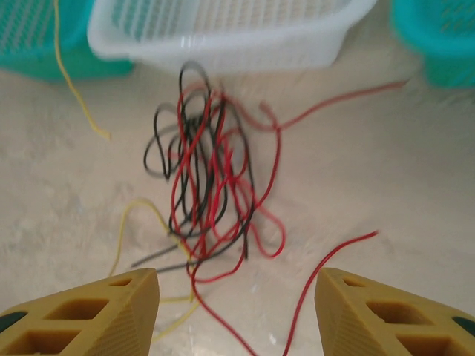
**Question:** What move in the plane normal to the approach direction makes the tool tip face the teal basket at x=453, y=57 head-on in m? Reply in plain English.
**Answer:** The move is 0.121m to the right and 0.059m up.

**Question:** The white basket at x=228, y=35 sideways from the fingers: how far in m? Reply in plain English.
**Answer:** For the white basket at x=228, y=35: 0.009m to the left.

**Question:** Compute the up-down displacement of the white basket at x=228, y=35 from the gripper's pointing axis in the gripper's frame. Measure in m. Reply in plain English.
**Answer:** Nudge it 0.069m up.

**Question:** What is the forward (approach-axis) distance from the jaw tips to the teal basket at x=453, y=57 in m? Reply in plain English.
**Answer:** The teal basket at x=453, y=57 is 0.110m ahead.

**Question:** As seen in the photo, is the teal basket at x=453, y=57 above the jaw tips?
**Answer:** Yes.

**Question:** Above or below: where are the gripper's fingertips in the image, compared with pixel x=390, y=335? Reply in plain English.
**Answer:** In the image, the gripper's fingertips are above pixel x=390, y=335.

